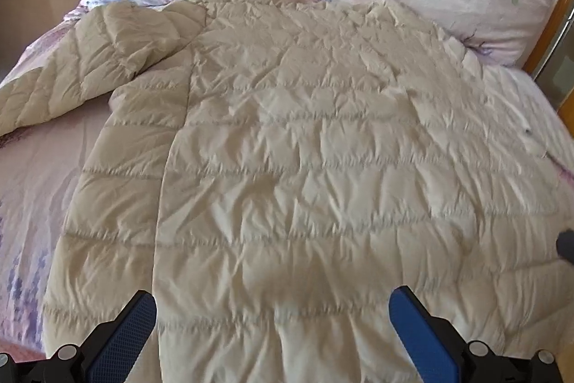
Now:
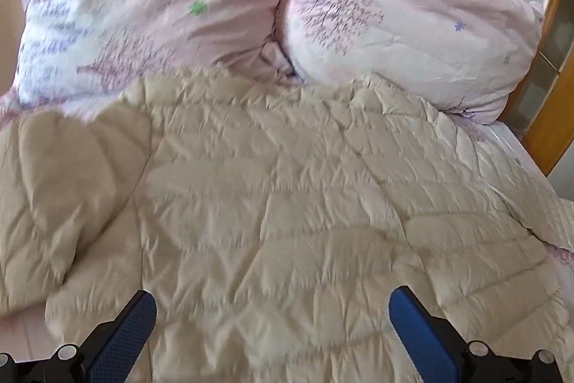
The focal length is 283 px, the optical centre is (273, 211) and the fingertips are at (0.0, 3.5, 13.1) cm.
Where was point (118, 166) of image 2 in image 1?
[180, 29]
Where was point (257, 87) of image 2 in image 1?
out of view
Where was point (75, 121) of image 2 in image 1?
[147, 9]
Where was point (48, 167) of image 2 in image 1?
[128, 24]
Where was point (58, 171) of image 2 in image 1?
[136, 27]
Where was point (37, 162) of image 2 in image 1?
[120, 22]
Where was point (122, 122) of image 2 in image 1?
[184, 10]
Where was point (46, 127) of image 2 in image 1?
[125, 8]
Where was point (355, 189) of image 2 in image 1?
[357, 52]
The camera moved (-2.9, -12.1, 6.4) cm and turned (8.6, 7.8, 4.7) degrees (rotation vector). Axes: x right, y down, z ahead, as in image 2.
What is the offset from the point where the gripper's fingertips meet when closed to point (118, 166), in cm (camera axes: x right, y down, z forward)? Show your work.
Same point in image 1: (180, 29)
Lens distortion: too large to triangulate
Estimated depth ~ 20.9 cm
Right of the camera ~ -12.9 cm
Down from the camera ~ -3.8 cm
From the fingertips = (right, down, depth) - fingertips = (-12.9, -3.8, 20.9) - (0.0, 3.5, 13.1) = (-12.9, -7.3, 7.8) cm
Would closing now pinch that exact spot? no
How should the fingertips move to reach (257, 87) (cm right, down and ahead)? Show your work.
Same point in image 1: out of view, so can't triangulate
Estimated depth ~ 31.4 cm
Right of the camera ~ -1.9 cm
Down from the camera ~ -14.8 cm
From the fingertips = (right, down, depth) - fingertips = (-1.9, -14.8, 31.4) - (0.0, 3.5, 13.1) = (-1.9, -18.3, 18.3) cm
Would closing now pinch that exact spot? no
